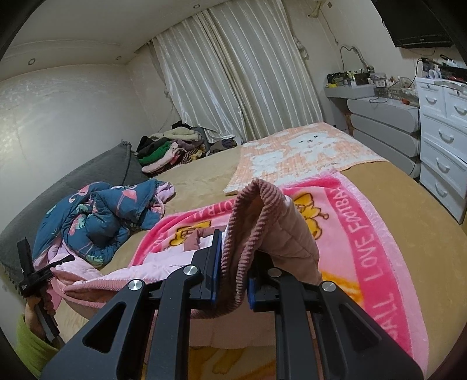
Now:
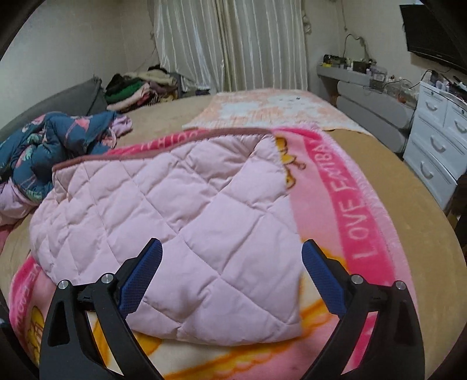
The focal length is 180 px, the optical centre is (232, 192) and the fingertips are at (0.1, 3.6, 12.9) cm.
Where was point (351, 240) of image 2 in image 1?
[363, 268]
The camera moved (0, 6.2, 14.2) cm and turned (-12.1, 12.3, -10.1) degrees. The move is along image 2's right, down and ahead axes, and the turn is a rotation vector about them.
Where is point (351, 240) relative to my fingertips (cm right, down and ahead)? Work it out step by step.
In image 1: (363, 268)
Lens distortion: too large to triangulate
Depth by eye ≈ 22.9 cm
Right of the camera ≈ 18.8 cm
Down from the camera ≈ 7.6 cm
From the fingertips = (right, down, depth) − fingertips = (18.8, 7.6, 22.9) − (0.1, 3.6, 12.9) = (18.7, 4.0, 10.0) cm
Is that point where the fingertips would close? no
